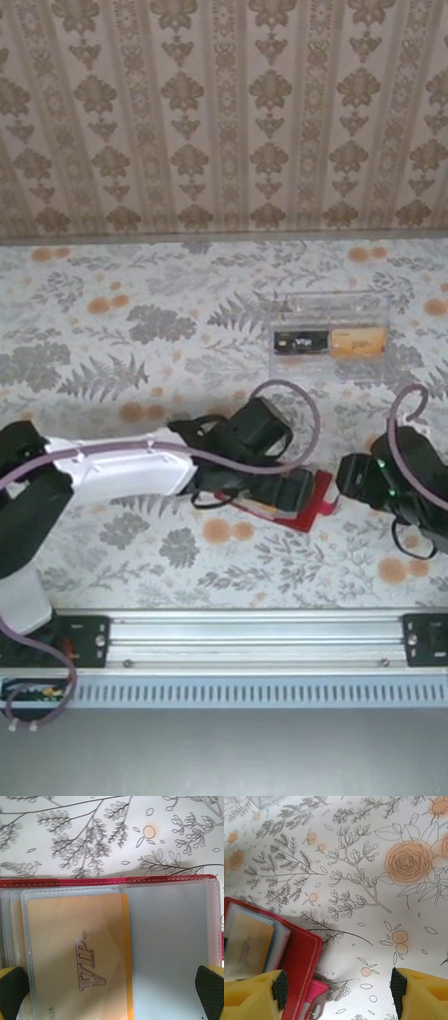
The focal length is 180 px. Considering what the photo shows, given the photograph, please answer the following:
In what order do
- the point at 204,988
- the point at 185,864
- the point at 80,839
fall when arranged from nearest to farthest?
the point at 204,988, the point at 80,839, the point at 185,864

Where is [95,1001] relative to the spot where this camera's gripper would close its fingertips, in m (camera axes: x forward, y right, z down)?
(0.007, -0.008, 0.017)

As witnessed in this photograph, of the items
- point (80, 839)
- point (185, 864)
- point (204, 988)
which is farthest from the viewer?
point (185, 864)

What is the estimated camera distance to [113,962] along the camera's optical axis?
0.103m

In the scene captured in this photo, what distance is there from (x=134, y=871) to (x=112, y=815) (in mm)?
39

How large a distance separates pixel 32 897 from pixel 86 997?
0.061 meters

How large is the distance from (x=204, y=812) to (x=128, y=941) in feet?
0.378

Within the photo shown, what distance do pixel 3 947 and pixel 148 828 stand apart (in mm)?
116

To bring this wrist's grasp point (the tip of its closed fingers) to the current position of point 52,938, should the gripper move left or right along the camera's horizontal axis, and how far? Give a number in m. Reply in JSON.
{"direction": "left", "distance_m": 0.029}

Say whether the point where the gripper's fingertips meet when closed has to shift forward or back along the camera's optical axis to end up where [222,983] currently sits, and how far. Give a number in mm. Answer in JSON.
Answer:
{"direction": "back", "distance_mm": 20}

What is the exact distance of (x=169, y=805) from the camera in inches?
5.09

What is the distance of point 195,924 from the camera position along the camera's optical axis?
112 mm

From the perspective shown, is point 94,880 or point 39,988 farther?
point 94,880

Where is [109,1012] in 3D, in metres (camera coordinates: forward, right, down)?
(0.103, -0.001, 0.060)

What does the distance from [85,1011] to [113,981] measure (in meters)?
0.022

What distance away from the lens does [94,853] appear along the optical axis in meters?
0.115

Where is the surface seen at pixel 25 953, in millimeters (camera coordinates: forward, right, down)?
(91, -44, 23)

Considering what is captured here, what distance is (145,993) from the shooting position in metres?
0.113

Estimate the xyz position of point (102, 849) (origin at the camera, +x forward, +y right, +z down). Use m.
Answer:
(0.116, -0.006, -0.037)

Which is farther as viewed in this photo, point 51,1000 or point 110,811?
point 110,811

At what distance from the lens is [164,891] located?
0.363ft

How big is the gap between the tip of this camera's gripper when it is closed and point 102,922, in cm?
2.8

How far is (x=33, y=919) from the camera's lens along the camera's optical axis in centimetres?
8.9

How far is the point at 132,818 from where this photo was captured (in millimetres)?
121

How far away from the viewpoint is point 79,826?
4.38 inches
